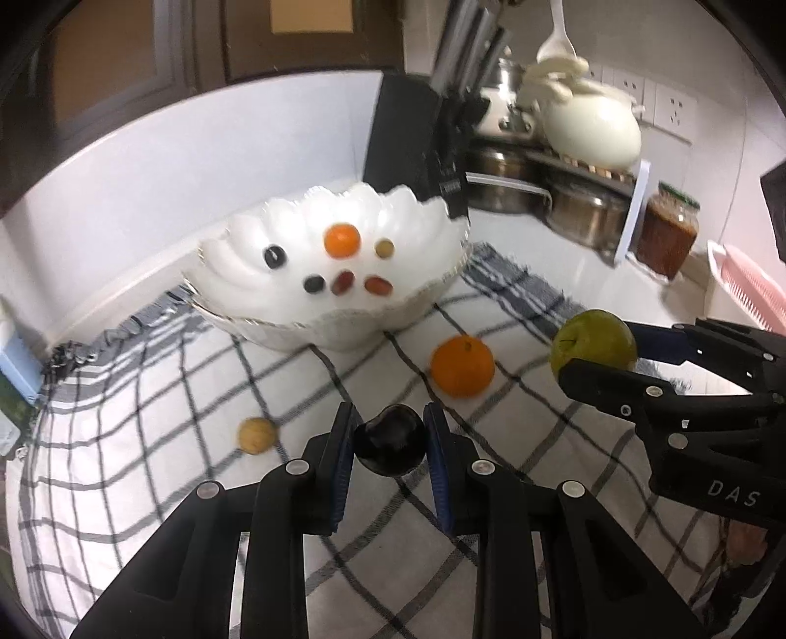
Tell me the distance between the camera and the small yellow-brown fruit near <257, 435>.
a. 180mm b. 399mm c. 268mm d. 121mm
a.

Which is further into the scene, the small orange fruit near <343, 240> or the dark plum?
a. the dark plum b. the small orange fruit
b.

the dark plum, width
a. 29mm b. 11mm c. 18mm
a.

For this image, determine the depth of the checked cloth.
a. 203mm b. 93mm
a.

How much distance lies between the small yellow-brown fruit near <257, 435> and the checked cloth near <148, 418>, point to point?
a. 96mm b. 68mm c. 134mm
c.

